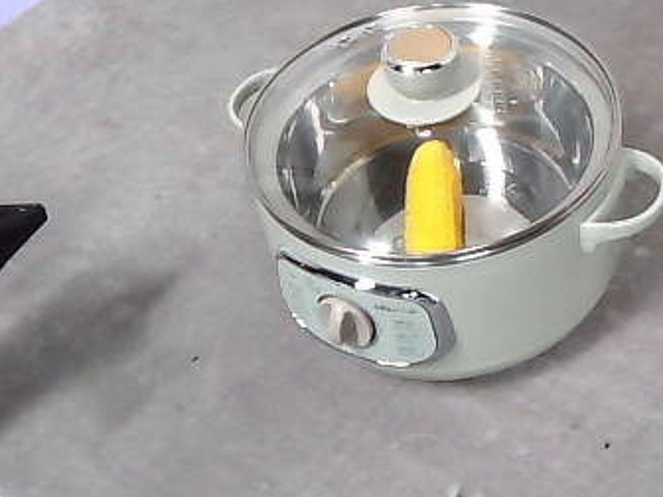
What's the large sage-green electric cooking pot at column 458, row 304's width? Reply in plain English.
The breadth of the large sage-green electric cooking pot at column 458, row 304 is about 24.0 cm.
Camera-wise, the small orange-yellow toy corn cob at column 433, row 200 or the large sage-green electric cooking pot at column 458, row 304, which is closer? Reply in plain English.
In the comparison between the small orange-yellow toy corn cob at column 433, row 200 and the large sage-green electric cooking pot at column 458, row 304, the closer to the camera is the large sage-green electric cooking pot.
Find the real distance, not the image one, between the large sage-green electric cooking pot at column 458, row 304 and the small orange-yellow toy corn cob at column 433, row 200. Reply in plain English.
The segment joining the large sage-green electric cooking pot at column 458, row 304 and the small orange-yellow toy corn cob at column 433, row 200 has a length of 11.1 cm.
